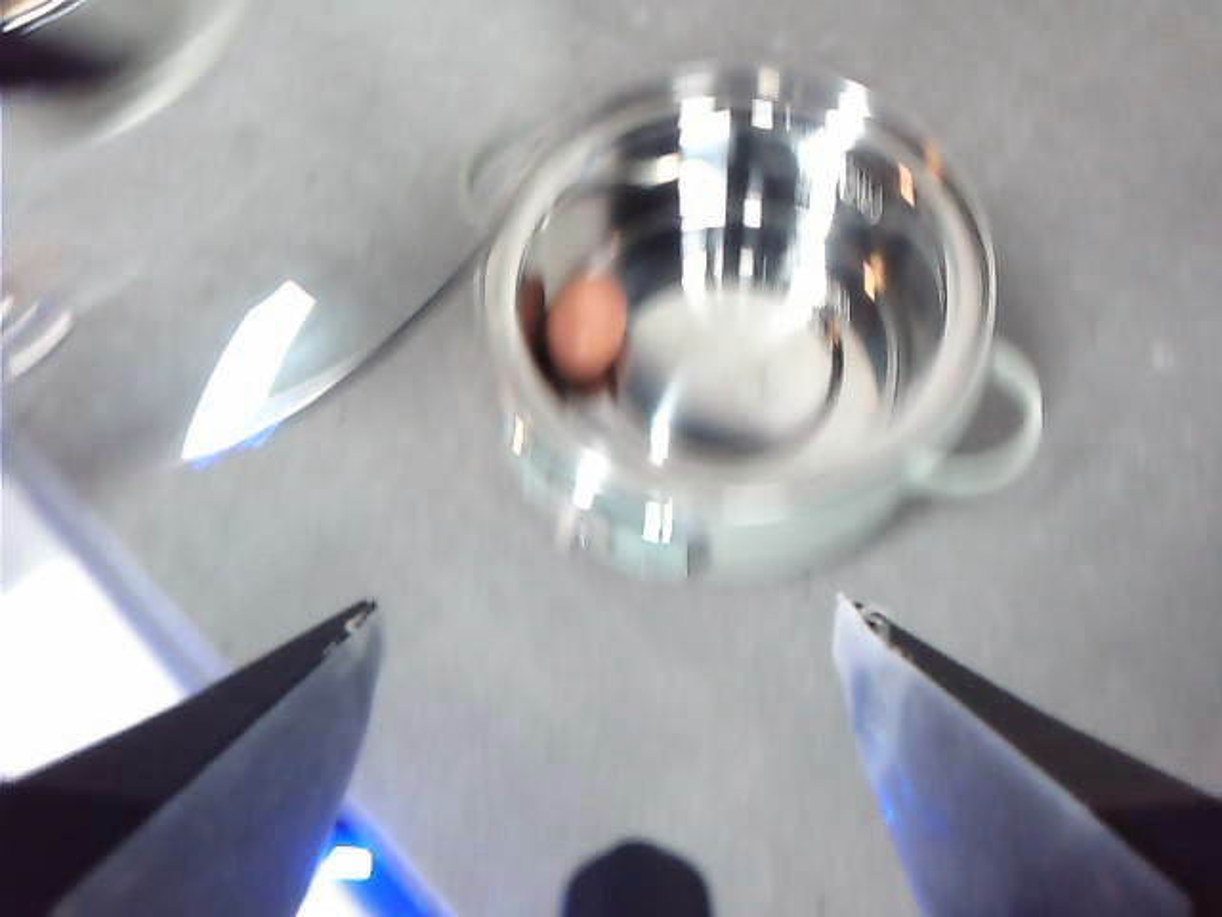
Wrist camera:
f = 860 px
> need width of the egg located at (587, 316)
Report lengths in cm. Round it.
4
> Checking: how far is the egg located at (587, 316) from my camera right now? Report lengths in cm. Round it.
45
